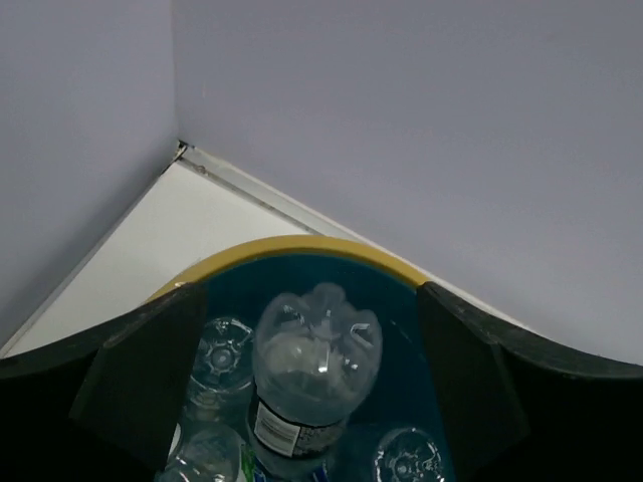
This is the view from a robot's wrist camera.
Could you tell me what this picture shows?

A gripper with two dark fingers is reaching over a round, yellow-rimmed container holding several clear plastic bottles, near the corner of some pale walls.

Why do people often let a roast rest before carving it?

Resting lets the juices settle back into the meat so it stays moist when cut.

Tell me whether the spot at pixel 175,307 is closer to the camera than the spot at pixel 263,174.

Yes.

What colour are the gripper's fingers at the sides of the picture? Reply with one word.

Black

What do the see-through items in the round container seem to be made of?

Clear plastic

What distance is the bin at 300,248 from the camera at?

The depth at the bin at 300,248 is 0.249 metres.

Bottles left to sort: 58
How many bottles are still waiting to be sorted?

There are 58 bottles left to sort.

